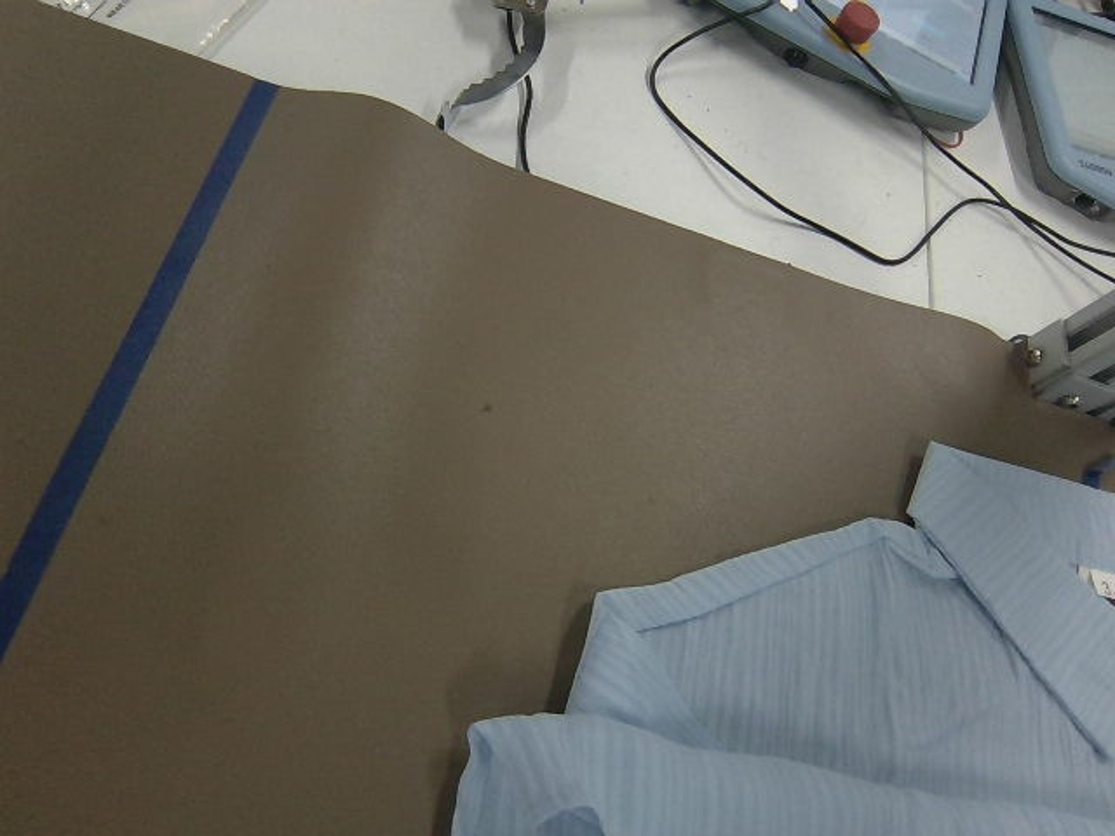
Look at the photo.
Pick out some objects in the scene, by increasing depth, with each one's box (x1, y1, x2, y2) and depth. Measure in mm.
- light blue striped shirt: [453, 444, 1115, 836]; 312 mm
- gray serrated metal part: [441, 0, 547, 129]; 489 mm

